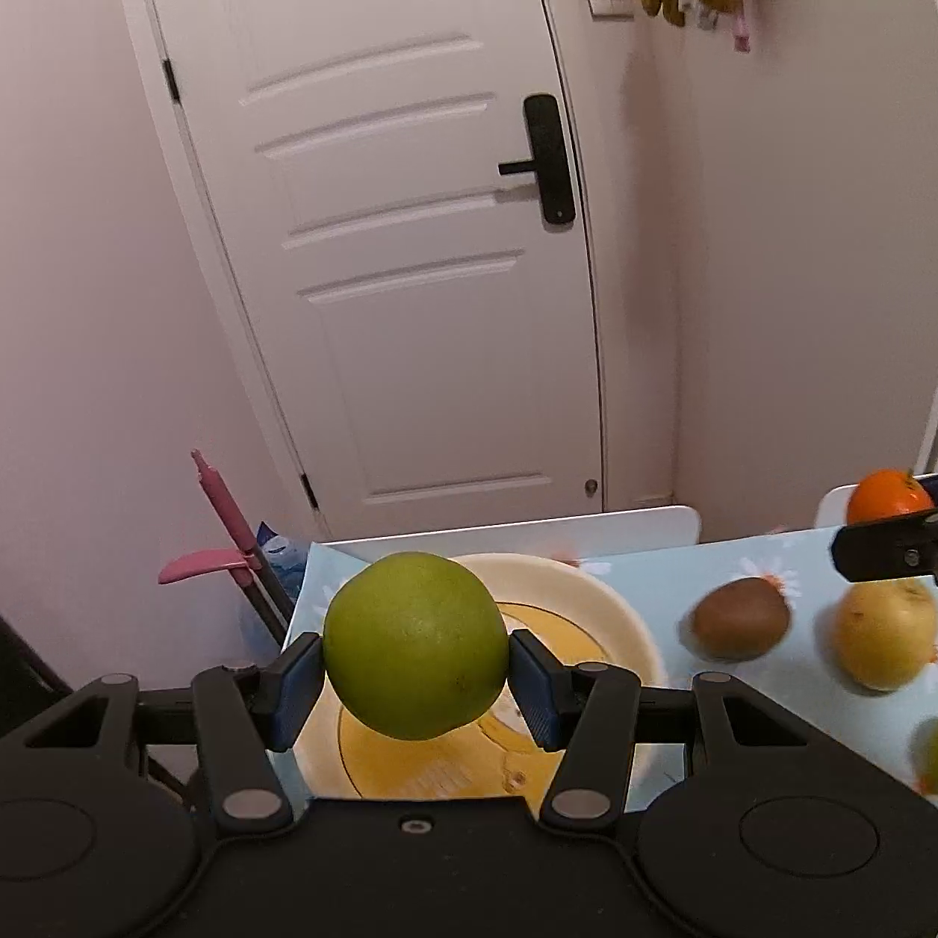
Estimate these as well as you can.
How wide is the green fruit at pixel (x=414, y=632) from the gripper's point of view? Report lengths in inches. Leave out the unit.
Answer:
1.9
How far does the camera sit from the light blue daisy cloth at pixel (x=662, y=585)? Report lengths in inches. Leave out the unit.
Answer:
13.7
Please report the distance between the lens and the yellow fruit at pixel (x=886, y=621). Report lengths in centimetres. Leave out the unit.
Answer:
21.9
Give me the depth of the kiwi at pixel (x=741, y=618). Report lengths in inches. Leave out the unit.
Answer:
11.0
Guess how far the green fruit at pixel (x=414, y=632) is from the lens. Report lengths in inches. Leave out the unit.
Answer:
5.1
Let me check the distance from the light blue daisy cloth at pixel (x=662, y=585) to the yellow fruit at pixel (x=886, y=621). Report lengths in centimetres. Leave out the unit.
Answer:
15.8
